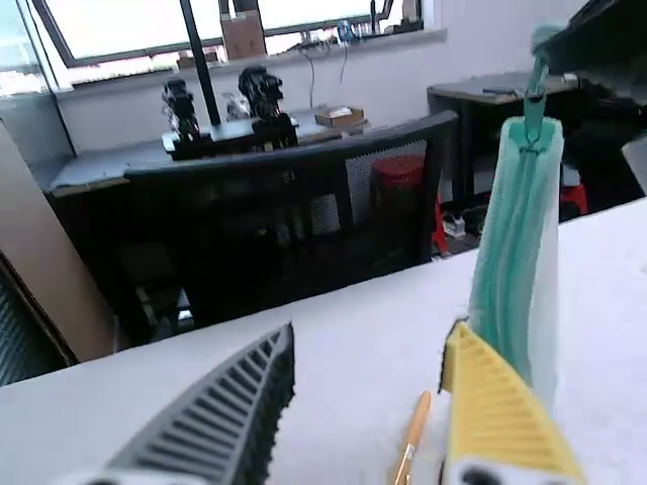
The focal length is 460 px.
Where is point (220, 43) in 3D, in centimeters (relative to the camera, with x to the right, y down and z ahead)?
(-45.8, -87.5, 202.3)

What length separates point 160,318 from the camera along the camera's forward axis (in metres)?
1.844

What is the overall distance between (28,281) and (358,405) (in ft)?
3.008

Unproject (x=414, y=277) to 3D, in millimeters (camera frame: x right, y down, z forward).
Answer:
(124, 49, 624)

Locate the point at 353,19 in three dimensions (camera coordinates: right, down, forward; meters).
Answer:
(0.138, -1.069, 2.201)

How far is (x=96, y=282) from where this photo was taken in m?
1.472

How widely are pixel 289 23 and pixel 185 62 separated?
0.536 metres

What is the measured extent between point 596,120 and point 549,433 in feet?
5.869

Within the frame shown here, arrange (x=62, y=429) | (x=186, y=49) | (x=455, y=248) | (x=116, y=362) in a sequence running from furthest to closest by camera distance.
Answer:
(x=455, y=248) > (x=186, y=49) > (x=116, y=362) > (x=62, y=429)

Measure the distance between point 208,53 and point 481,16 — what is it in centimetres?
132.0

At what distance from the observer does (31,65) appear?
5.318 feet

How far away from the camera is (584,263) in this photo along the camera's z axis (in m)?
0.587

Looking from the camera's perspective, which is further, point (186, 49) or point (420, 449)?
point (186, 49)

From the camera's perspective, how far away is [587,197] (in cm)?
157.9

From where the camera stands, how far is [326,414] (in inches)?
16.80

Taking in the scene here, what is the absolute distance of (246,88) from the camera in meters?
1.342

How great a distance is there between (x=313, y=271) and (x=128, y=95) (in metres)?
1.457

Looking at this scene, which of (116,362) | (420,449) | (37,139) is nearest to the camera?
(420,449)

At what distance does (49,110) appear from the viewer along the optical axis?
1668mm

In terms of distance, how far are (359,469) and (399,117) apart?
2.119 meters

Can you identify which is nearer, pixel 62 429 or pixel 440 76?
pixel 62 429

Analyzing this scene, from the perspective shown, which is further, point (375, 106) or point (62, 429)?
point (375, 106)

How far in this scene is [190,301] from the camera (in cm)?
79.4
